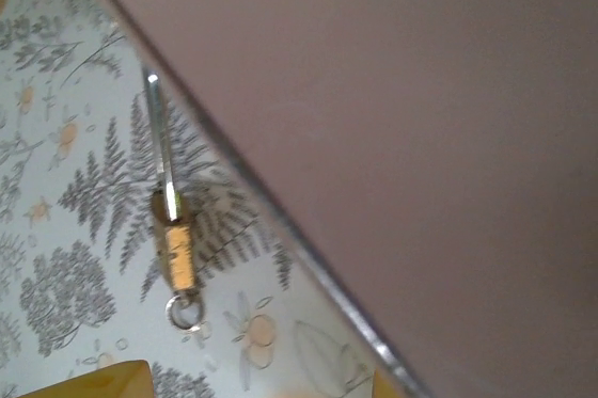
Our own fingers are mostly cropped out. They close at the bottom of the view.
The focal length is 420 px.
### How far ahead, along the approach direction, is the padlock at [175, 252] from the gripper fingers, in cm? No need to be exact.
~6 centimeters

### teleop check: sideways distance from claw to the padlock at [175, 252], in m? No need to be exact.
0.03 meters to the left

